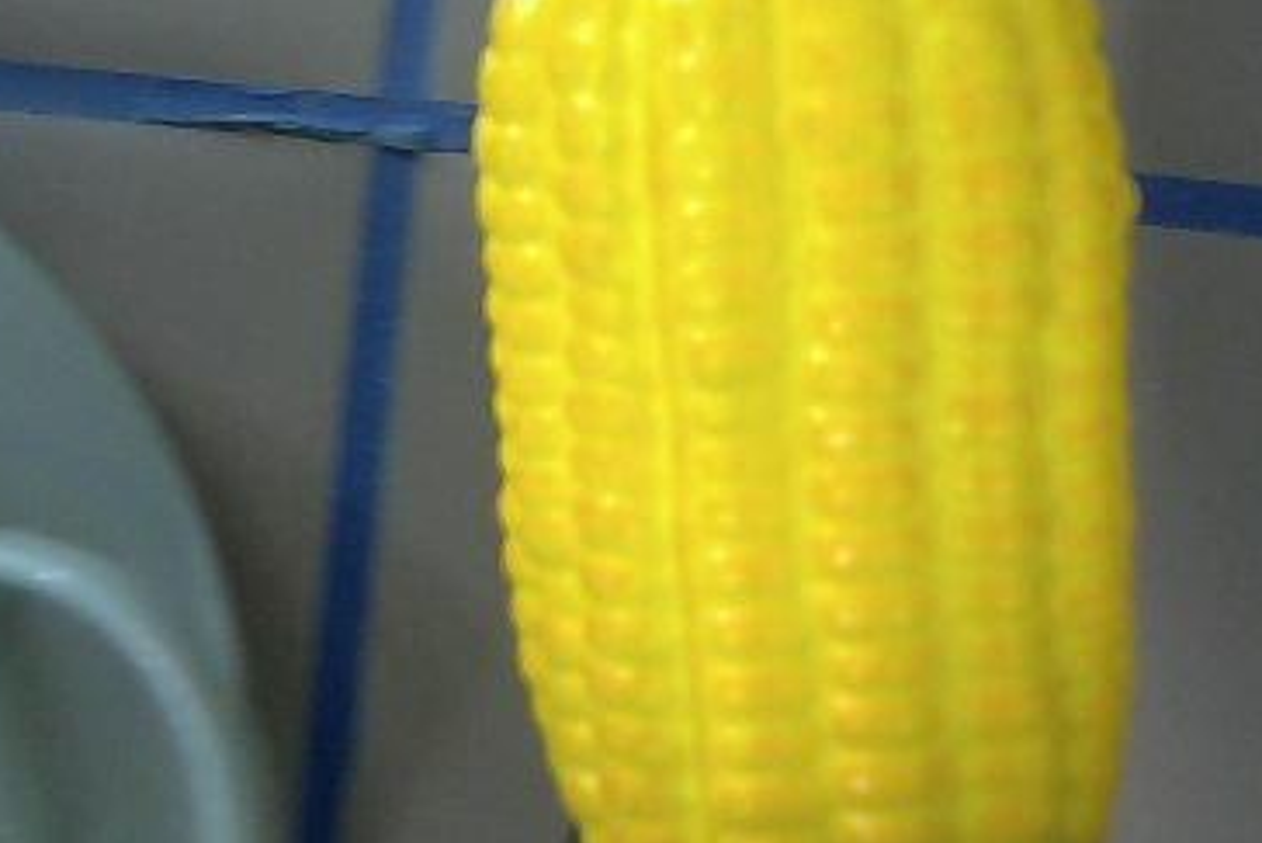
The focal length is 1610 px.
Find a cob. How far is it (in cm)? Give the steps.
Pixel: (809, 199)
Edge pixels: (500, 437), (1125, 437)
Span in the image = 1125 - 500 = 625 px
True span ≈ 4.6 cm
Depth = focal length * true span / span in the image = 1610 * 4.6 / 625 = 11.8 cm
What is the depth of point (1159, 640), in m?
0.304
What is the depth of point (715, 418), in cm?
11.0
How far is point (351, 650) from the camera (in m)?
0.311
